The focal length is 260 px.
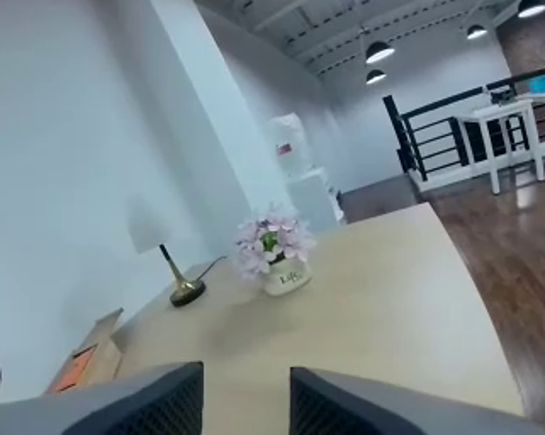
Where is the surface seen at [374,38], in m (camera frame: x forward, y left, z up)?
(4.393, -2.014, 3.481)

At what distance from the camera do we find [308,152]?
1.899 m

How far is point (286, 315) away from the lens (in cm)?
49.7

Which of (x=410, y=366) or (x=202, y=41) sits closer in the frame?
(x=410, y=366)

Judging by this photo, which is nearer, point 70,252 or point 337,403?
point 337,403

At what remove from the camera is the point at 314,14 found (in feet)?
11.607

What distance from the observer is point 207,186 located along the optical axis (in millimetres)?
1336

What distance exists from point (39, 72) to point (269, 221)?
1103 millimetres

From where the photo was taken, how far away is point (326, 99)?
5.180 m

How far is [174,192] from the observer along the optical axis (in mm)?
1206

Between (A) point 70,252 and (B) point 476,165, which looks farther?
(B) point 476,165

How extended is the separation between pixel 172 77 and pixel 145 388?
145.0cm

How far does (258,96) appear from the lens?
2708 mm

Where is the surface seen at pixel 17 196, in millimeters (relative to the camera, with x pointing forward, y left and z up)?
(590, 796, 87)

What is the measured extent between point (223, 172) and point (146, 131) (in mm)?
435

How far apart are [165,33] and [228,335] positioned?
143.7cm

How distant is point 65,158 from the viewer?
0.768 m

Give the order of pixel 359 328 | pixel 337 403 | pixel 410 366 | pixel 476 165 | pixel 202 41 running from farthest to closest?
pixel 476 165 → pixel 202 41 → pixel 359 328 → pixel 410 366 → pixel 337 403

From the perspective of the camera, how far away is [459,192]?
252.0 centimetres

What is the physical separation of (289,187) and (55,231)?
1.485 metres

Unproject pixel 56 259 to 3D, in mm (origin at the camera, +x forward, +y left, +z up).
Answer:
(656, 693, -123)

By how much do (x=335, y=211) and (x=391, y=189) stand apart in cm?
231.7

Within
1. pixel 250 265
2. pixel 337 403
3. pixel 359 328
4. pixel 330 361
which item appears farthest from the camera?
pixel 250 265
